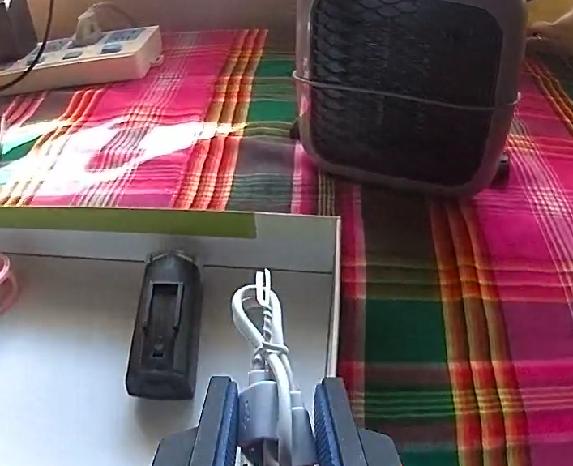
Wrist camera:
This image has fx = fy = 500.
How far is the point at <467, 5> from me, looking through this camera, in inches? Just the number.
8
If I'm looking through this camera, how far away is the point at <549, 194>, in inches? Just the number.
11
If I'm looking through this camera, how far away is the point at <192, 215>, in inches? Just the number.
9
